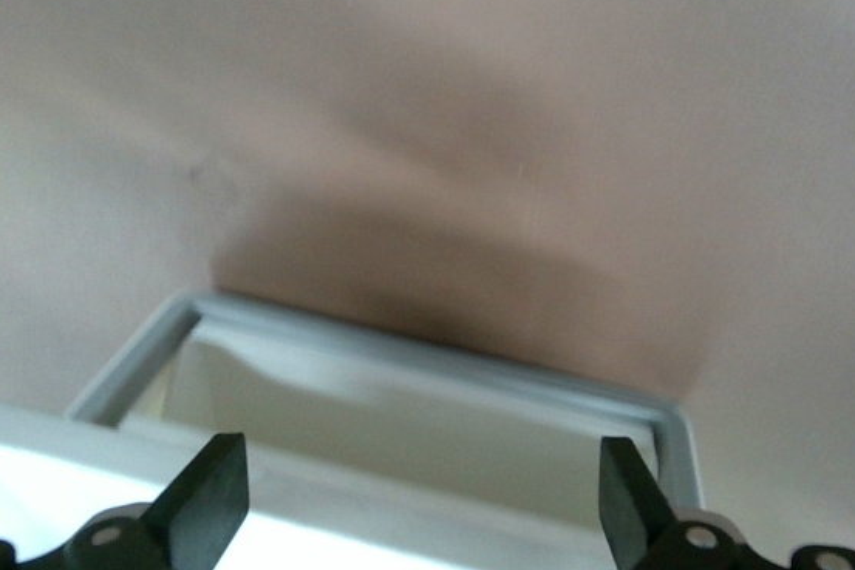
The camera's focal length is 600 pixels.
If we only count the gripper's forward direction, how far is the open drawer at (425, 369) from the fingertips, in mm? 153
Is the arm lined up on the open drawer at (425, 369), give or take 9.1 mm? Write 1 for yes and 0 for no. 0
